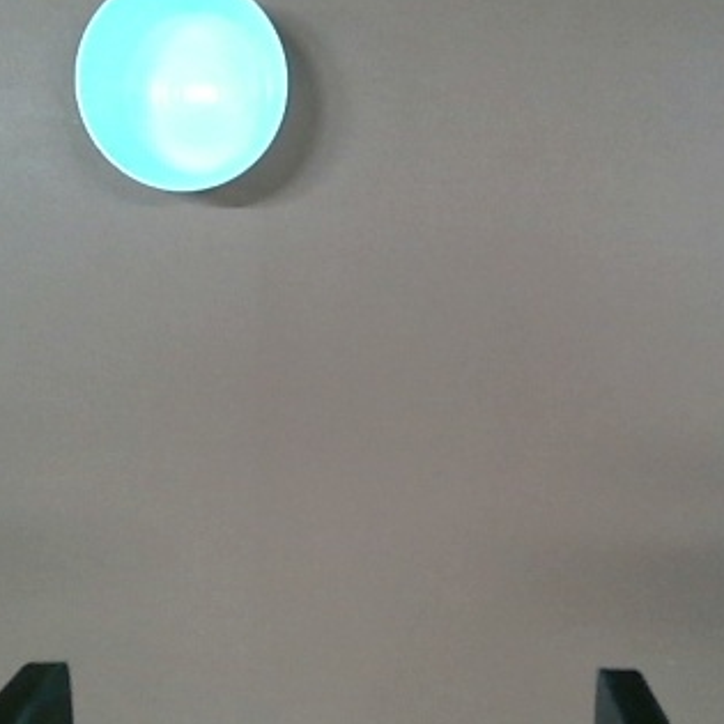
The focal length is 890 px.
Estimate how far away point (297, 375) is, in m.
0.56
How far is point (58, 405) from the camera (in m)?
0.56
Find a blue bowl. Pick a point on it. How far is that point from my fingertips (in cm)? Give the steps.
Where the fingertips would meet: pixel (342, 688), depth ≈ 16.4 cm
Blue bowl: pixel (182, 63), depth ≈ 52.8 cm
Ahead = object depth − fingertip depth = 52.8 − 16.4 = 36.4 cm
Right of the fingertips ≈ -11.9 cm
Down from the fingertips ≈ -23.9 cm
Distance = √(ahead² + right² + down²) = √(36.4² + (-11.9)² + (-23.9)²) = 45.1 cm
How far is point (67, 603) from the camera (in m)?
0.58
